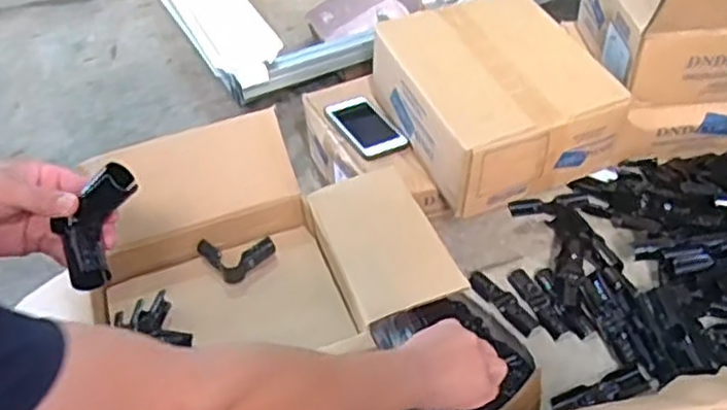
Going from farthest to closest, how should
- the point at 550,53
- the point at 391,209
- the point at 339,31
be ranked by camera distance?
the point at 339,31
the point at 550,53
the point at 391,209

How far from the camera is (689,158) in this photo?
122.4cm

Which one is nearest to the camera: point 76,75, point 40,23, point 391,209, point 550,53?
point 391,209

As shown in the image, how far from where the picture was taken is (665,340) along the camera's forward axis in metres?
0.932

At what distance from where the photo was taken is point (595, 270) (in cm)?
103.1

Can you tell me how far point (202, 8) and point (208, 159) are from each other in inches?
16.30

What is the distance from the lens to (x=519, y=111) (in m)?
1.002

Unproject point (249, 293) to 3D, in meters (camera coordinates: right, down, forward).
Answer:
(-0.153, 0.119, 0.989)

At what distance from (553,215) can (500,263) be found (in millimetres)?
133

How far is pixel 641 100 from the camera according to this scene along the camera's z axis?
1.154 metres

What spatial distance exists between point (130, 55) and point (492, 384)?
4.177 ft

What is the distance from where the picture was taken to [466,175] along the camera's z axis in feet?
3.288

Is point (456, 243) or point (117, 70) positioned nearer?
point (456, 243)

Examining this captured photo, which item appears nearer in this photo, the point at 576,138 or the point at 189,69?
the point at 576,138

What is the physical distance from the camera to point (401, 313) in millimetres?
887

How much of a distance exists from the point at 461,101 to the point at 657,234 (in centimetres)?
34.6

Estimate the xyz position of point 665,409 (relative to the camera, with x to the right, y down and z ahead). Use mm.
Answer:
(318, 215, 773)

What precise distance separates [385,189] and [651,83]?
0.455 m

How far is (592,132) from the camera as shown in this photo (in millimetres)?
1061

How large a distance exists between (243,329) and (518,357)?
0.351 metres

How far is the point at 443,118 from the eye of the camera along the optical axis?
3.335 ft

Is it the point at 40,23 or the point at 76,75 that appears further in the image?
the point at 40,23

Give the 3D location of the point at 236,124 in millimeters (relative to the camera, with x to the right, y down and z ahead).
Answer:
(-188, -120, 1087)
